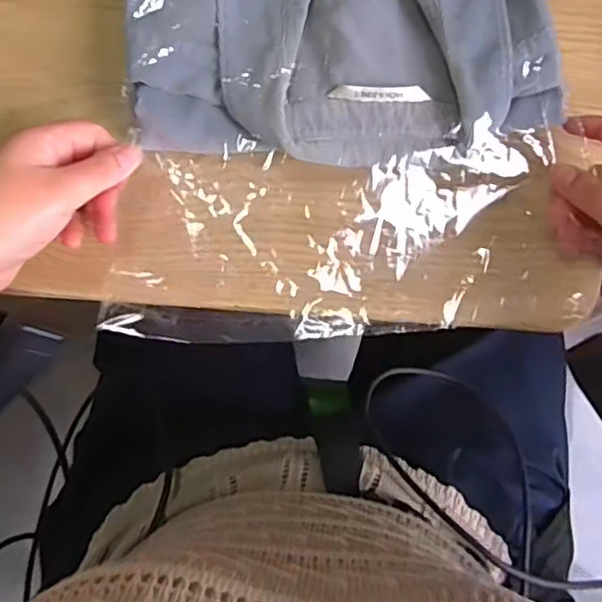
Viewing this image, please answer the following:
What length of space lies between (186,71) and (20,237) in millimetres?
132

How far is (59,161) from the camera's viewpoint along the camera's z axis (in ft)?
1.067

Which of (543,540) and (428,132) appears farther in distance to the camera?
(543,540)

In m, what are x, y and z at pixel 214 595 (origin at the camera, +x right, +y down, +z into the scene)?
(-0.030, 0.101, 0.254)

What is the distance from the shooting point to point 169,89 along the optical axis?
0.347 m

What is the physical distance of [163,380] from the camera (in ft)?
1.806

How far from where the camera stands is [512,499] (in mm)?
495

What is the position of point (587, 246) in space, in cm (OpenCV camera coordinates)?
(17.7, -3.6, 36.3)

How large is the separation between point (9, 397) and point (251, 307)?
13.4 centimetres

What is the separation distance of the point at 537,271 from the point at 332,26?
19.6cm

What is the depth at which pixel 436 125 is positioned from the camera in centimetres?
34.5

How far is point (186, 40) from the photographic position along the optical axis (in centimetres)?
34.8

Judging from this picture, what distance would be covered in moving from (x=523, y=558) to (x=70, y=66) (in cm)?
46.6

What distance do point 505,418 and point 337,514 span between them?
24.1cm

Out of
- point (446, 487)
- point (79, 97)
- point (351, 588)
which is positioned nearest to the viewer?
point (351, 588)

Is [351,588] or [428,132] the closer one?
[351,588]

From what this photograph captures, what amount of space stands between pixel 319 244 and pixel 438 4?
0.166 m

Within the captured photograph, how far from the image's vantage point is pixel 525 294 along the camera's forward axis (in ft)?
1.199

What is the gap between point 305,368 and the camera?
671 mm

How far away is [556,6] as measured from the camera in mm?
387

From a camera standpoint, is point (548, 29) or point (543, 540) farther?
point (543, 540)

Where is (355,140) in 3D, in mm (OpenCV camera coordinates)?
(33, -98, 346)

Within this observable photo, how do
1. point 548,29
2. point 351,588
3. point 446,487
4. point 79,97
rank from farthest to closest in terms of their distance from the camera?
point 446,487, point 79,97, point 548,29, point 351,588
